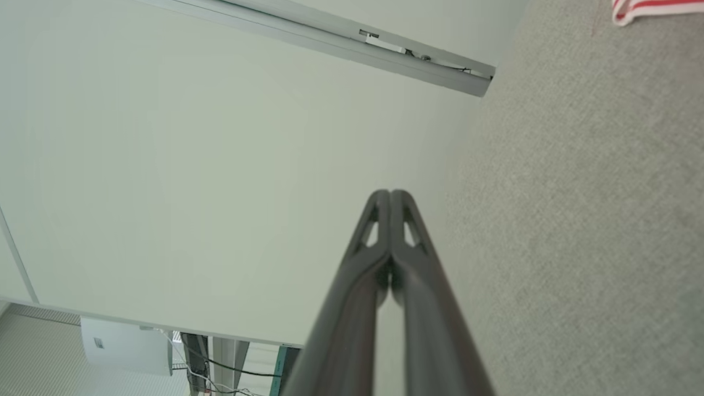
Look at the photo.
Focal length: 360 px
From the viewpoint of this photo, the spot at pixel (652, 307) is 13.1 centimeters away.
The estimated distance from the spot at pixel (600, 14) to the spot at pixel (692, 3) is 6.9 centimeters.
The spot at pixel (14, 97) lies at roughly 73.4 centimeters from the camera.
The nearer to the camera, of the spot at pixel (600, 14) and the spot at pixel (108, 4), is the spot at pixel (600, 14).
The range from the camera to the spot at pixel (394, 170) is 78.1 centimeters.
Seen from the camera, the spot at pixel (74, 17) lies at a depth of 63.8 centimeters.
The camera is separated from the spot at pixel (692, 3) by 13.0 centimeters.
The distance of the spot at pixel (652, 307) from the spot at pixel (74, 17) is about 86.5 centimeters.
